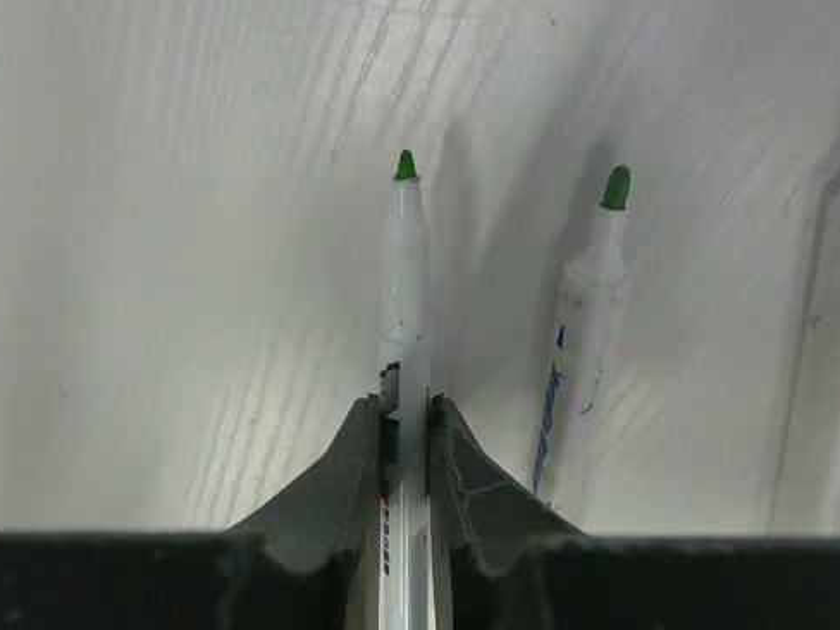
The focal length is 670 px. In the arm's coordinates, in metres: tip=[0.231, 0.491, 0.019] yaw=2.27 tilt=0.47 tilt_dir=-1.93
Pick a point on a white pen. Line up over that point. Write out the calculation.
White pen: at (403, 341)
Going straight down, the gripper lands at: (408, 406)
Offset right in the image ≈ 0.002 m
Offset up in the image ≈ 0.023 m
Image right, in the arm's axes = (cos(yaw), sin(yaw)) = (cos(2.27), sin(2.27)) = (-0.644, 0.765)
Image up, in the arm's axes = (-sin(yaw), cos(yaw)) = (-0.765, -0.644)
Move = offset right · image right + offset up · image up = 0.002 · (-0.644, 0.765) + 0.023 · (-0.765, -0.644) = (-0.019, -0.013) m
New position = tip + move = (0.231, 0.491) + (-0.019, -0.013) = (0.212, 0.478) m
Length of the move = √((-0.019)² + (-0.013)²) = 0.023 m
Lined up to begin with (within 0.02 m)? 0.023 ≥ 0.02, so no
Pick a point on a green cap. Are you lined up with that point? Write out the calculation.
Green cap: at (617, 190)
Going straight down, the gripper lands at: (408, 406)
Offset right in the image ≈ 0.037 m
Offset up in the image ≈ 0.052 m
Image right, in the arm's axes = (cos(yaw), sin(yaw)) = (cos(2.27), sin(2.27)) = (-0.644, 0.765)
Image up, in the arm's axes = (-sin(yaw), cos(yaw)) = (-0.765, -0.644)
Move = offset right · image right + offset up · image up = 0.037 · (-0.644, 0.765) + 0.052 · (-0.765, -0.644) = (-0.064, -0.005) m
New position = tip + move = (0.231, 0.491) + (-0.064, -0.005) = (0.167, 0.486) m
Length of the move = √((-0.064)² + (-0.005)²) = 0.064 m
Lined up (within 0.02 m)? 0.064 ≥ 0.02, so no
